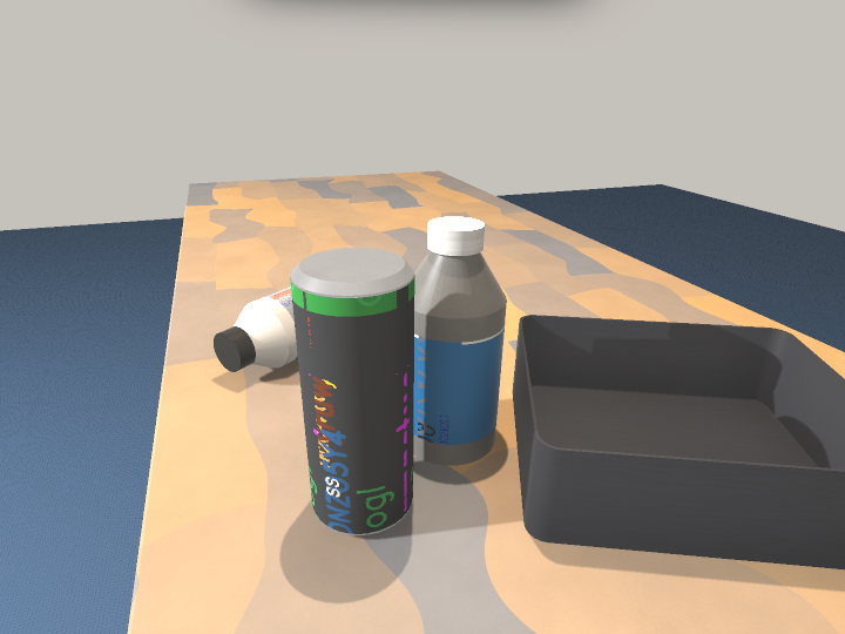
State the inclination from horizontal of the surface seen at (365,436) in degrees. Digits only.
90

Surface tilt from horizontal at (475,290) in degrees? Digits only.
58

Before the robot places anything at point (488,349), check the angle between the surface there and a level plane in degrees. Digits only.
90

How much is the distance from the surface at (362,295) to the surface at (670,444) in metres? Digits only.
0.232

